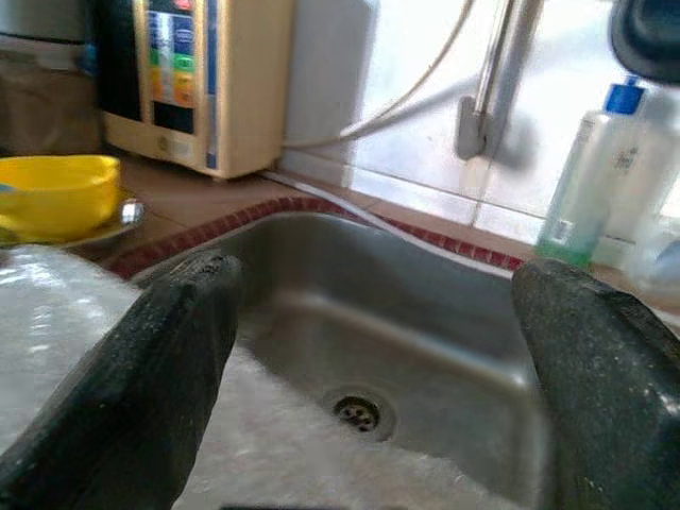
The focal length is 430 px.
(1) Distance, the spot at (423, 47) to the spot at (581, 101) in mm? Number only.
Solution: 199
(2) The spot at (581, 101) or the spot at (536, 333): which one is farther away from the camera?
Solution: spot at (581, 101)
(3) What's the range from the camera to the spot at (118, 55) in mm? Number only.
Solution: 542
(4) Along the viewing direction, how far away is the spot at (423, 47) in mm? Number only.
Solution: 536
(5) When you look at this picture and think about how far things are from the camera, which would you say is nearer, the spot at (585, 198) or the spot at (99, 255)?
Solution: spot at (99, 255)
